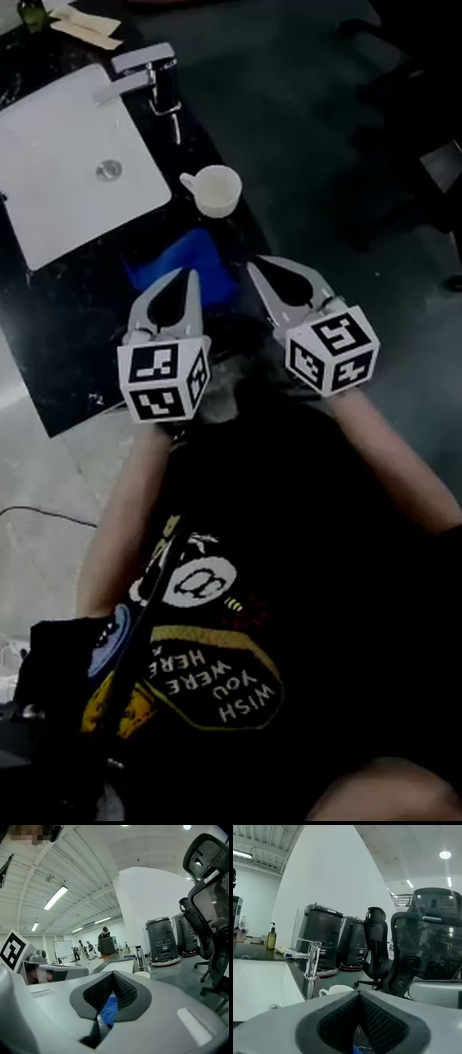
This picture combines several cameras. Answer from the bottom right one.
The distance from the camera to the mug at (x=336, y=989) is 304 mm.
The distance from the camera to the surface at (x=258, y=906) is 3394 mm.
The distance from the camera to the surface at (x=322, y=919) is 1555 mm.
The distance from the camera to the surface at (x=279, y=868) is 3475 mm.
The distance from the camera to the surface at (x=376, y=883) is 3405 mm.
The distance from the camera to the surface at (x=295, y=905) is 1182 mm.
